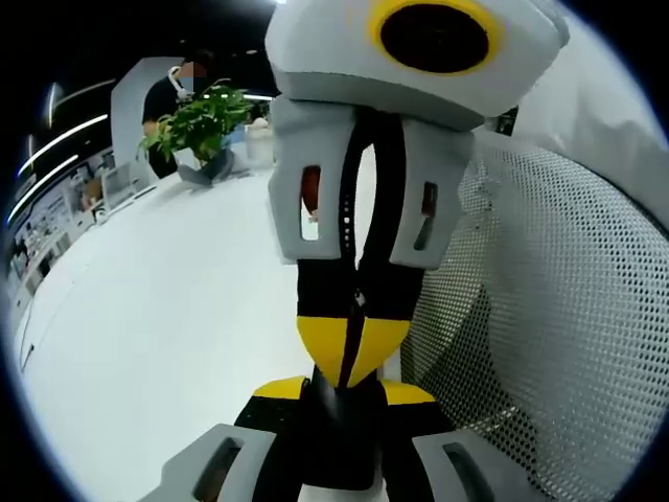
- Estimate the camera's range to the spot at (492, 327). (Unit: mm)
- I'd say 133 millimeters.
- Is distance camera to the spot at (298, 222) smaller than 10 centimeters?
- yes
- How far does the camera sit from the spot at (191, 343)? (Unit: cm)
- Approximately 13.9 centimeters.
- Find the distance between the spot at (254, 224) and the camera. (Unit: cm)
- The depth is 29.2 centimeters.
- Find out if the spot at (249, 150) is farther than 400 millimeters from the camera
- yes
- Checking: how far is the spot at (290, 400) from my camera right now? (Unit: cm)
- 7.8 centimeters from the camera.
